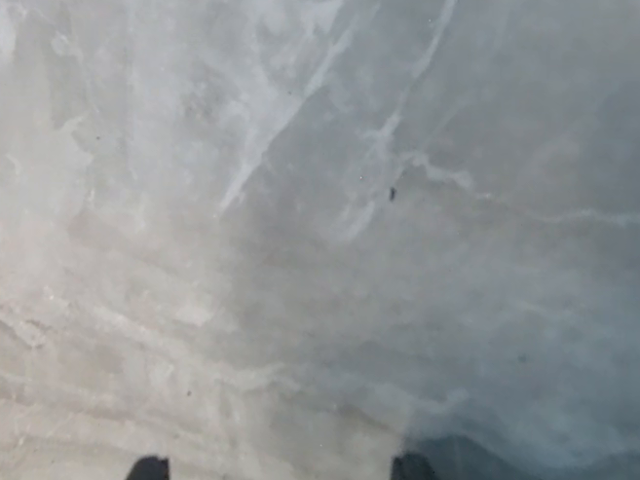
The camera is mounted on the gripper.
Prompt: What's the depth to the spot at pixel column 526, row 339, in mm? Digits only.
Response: 96

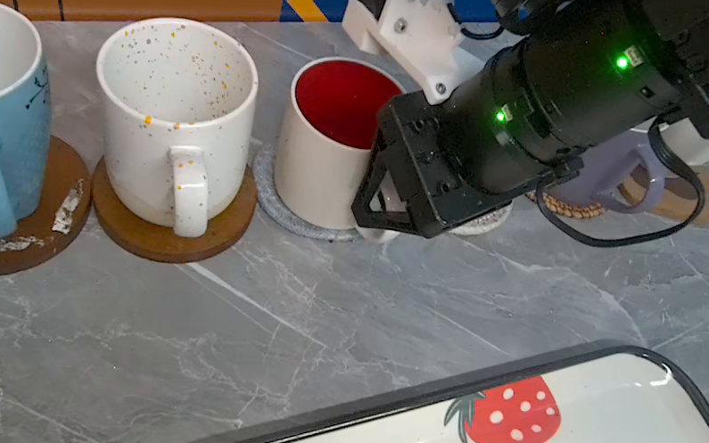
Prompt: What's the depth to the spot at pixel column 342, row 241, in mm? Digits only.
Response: 433

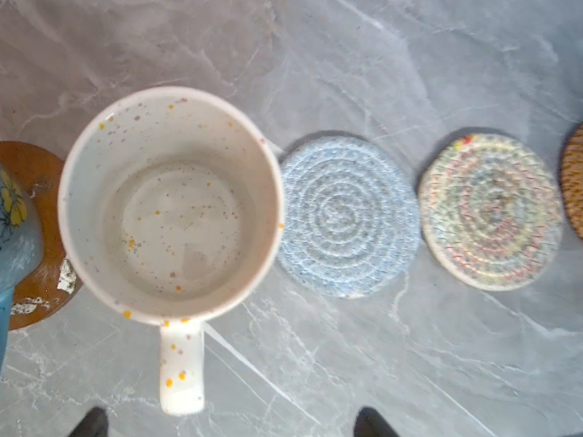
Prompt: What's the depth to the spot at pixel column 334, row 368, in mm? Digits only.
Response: 262

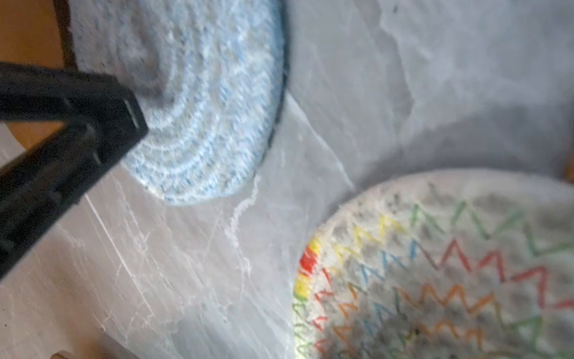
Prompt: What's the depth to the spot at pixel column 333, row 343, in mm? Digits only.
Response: 89

